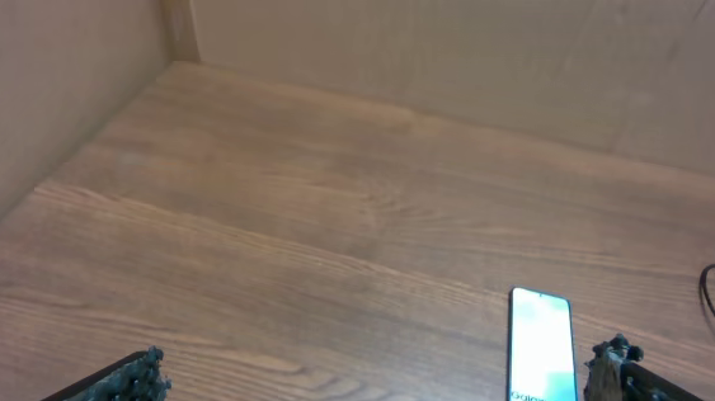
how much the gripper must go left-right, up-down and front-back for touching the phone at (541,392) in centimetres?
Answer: 20.2 cm right; 29.3 cm down; 26.1 cm forward
